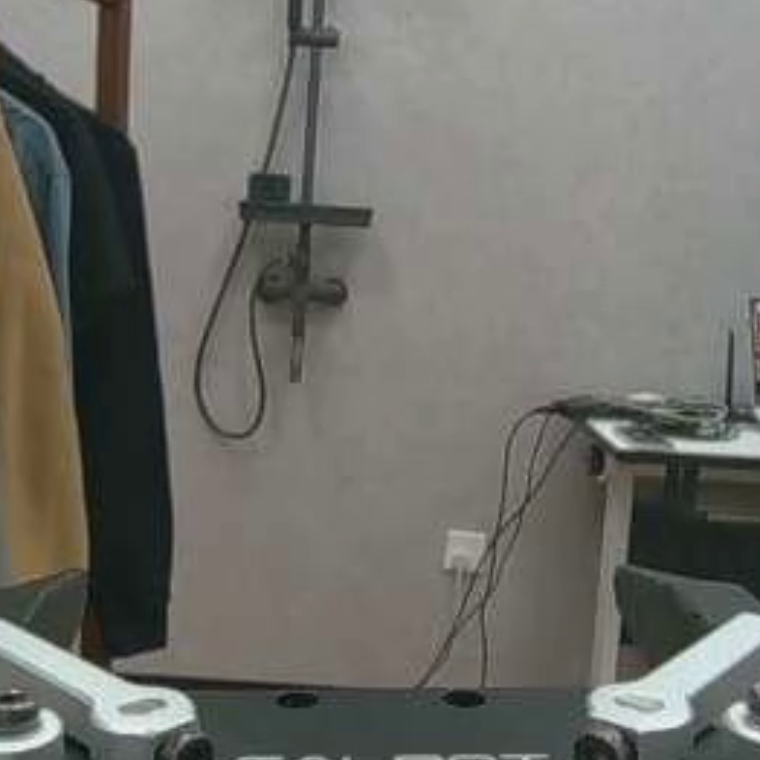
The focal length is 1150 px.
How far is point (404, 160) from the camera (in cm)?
242.6
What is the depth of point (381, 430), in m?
2.48
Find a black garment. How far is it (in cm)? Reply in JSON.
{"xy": [111, 282], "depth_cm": 118.8}
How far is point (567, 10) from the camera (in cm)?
238.6
